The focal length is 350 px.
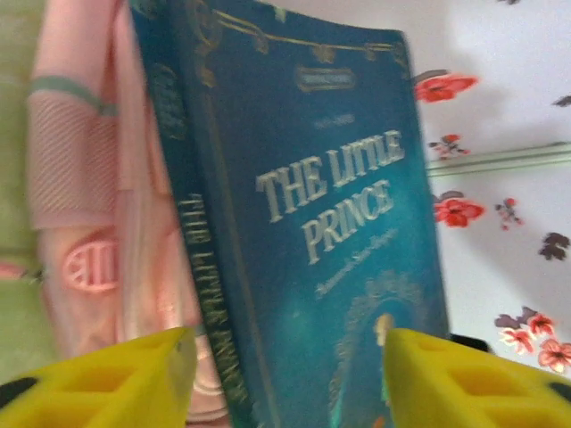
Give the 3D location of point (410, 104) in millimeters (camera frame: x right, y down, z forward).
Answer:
(61, -53, 170)

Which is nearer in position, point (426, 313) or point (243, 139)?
point (243, 139)

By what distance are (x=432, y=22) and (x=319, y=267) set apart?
1.444 feet

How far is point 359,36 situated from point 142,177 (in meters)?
0.175

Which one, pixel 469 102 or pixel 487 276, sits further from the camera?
pixel 487 276

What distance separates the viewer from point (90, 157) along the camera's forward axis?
0.235m

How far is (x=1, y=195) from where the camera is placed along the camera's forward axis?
219 millimetres

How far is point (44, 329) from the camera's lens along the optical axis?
0.775 feet

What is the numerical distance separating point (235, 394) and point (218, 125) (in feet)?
0.219

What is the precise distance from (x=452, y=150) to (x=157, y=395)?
78.9 centimetres

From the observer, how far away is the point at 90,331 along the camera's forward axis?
0.230 metres

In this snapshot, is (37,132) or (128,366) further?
(37,132)

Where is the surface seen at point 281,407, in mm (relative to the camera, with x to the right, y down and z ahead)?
(-1, 55, 98)

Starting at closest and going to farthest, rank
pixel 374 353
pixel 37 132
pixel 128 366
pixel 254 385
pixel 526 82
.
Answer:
pixel 128 366 < pixel 254 385 < pixel 374 353 < pixel 37 132 < pixel 526 82

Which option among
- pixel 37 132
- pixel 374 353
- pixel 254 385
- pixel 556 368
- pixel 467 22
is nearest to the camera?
pixel 254 385

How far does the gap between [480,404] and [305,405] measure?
6.2 cm

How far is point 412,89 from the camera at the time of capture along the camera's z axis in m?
0.172

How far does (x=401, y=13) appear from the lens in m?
0.421

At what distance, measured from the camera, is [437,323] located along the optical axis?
18.3cm

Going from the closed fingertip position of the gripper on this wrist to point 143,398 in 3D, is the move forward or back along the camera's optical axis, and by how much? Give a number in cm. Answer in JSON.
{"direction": "back", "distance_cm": 3.2}

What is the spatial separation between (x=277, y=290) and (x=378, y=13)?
435 millimetres

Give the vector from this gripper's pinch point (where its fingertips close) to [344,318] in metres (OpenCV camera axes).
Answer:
(0.020, 0.008, 0.032)

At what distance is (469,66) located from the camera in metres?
0.500

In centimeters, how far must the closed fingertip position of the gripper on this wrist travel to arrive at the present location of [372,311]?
5.8

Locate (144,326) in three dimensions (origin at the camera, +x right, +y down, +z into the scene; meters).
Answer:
(-0.098, 0.078, 0.242)

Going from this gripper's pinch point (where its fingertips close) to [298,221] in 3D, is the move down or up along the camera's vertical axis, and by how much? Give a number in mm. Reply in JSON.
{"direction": "up", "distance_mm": 27}

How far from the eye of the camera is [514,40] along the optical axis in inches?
17.68
